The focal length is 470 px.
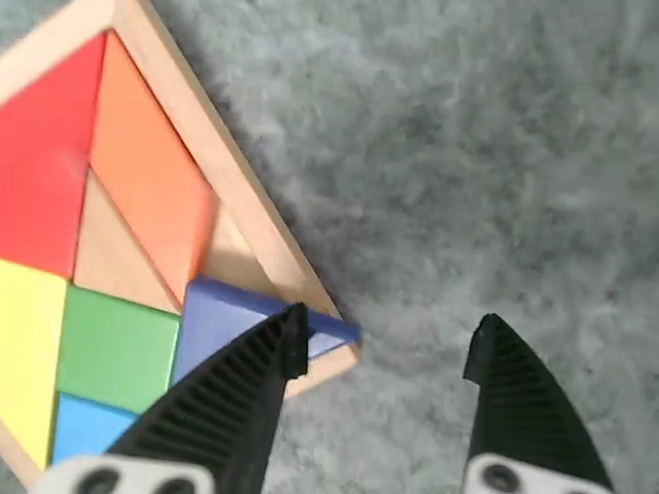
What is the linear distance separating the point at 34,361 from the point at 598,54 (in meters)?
0.190

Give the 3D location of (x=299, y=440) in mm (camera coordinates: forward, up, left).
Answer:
(153, -65, 8)

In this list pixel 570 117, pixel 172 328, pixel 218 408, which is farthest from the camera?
pixel 172 328

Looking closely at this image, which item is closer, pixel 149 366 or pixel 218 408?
pixel 218 408

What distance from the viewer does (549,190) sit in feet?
0.407

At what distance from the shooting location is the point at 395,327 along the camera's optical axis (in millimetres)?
140

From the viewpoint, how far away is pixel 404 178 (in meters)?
0.129

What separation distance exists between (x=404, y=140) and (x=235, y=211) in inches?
2.03

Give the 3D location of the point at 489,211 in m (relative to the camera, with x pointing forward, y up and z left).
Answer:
(0.128, 0.008, -0.045)

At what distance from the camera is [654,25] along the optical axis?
0.367 ft

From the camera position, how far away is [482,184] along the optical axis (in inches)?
4.97

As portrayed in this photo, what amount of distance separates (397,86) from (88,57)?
0.279ft

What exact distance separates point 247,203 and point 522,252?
78 mm

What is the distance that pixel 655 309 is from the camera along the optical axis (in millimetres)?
127

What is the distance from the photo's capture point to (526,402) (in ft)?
0.296

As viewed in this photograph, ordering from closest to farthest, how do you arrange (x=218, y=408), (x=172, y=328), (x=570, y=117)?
(x=218, y=408), (x=570, y=117), (x=172, y=328)

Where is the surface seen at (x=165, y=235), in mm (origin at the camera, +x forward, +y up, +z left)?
(139, 2, 47)

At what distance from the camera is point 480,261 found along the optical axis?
13.1cm

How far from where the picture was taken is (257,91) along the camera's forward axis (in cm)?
12.8

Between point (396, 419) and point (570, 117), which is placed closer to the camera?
point (570, 117)

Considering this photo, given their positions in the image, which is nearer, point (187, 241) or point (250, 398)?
point (250, 398)

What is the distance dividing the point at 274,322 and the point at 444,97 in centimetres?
7.3

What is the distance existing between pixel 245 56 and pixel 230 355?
7.9cm
